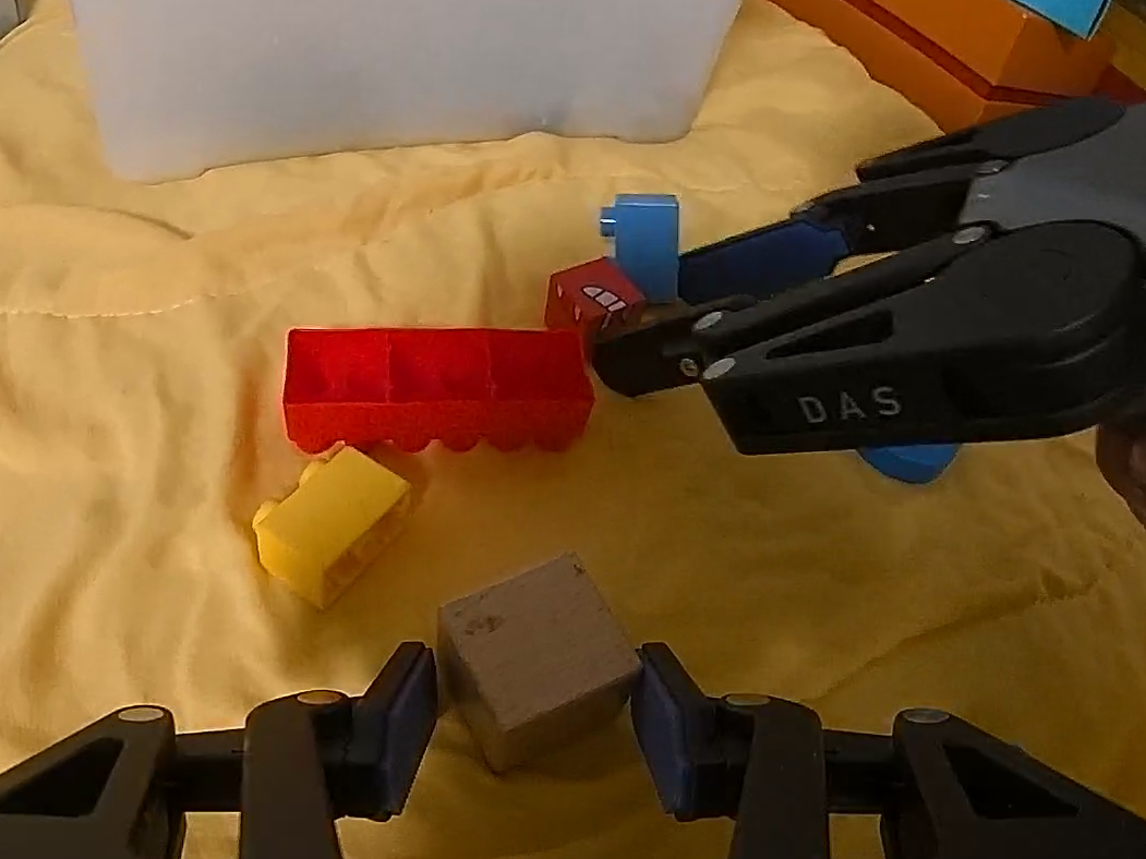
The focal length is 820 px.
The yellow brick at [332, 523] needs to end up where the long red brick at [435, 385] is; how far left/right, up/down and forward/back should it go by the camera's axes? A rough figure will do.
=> Right: 2 centimetres, up: 3 centimetres, forward: 2 centimetres.
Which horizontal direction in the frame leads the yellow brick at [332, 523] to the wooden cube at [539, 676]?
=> Right.
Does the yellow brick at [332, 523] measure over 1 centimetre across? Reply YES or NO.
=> YES.
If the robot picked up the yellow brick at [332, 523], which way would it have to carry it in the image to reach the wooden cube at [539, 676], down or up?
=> Down.
